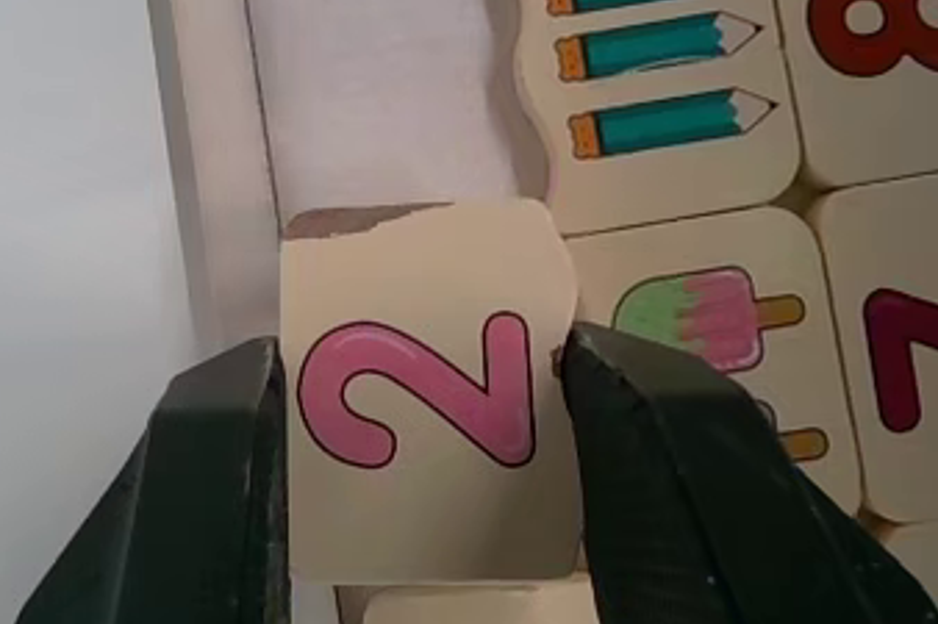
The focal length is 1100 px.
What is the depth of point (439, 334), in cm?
9.8
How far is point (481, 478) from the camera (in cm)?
9.4
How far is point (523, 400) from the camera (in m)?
0.096
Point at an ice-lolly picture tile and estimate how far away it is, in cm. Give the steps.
Pixel: (650, 65)
Edge pixels: (521, 77), (775, 33)
Span in pixels = √((775 − 521)² + (77 − 33)²) = 258 px
Actual span ≈ 2.7 cm
Depth = focal length × actual span ÷ span in pixels = 1100 × 2.7 ÷ 258 = 11.5 cm
